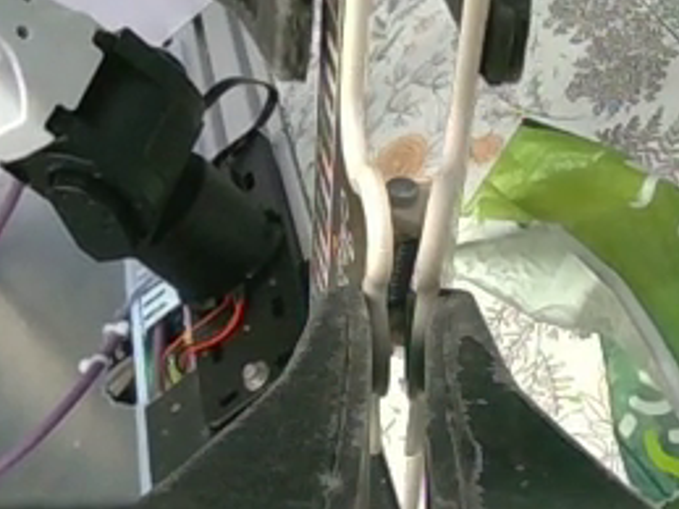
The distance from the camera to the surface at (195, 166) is 57 centimetres.
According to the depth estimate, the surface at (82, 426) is 64 centimetres from the camera.
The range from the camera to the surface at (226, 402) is 56 centimetres.
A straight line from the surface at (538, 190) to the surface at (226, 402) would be 36 centimetres long.
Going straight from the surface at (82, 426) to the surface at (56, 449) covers 2 centimetres.
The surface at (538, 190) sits 22 centimetres from the camera.
